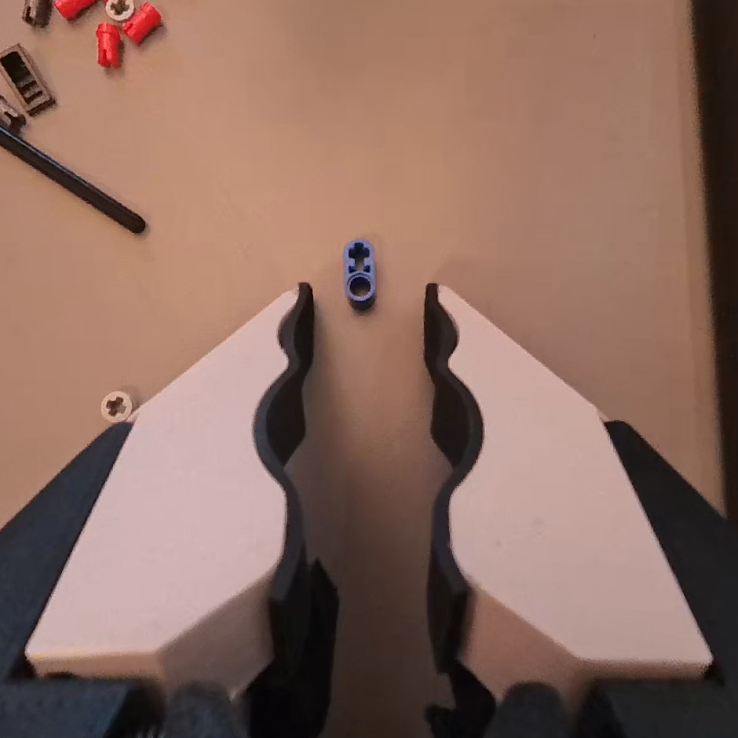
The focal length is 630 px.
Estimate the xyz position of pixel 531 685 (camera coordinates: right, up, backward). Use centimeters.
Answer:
(1.5, -3.0, -6.0)

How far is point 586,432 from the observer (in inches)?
3.61

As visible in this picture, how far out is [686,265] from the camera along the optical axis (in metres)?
0.155

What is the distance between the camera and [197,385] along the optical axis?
0.333 feet

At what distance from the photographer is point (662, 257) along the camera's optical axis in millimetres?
156

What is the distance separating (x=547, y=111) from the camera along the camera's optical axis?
162 millimetres

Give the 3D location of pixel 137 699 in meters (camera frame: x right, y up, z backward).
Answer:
(-0.022, -0.032, -0.062)

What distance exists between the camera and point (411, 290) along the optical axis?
15.6 cm

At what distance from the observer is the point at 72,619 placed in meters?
0.067

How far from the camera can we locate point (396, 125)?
16.2 cm

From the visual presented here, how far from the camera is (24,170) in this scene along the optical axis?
0.162m

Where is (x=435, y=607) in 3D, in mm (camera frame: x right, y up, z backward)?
(8, -29, -77)
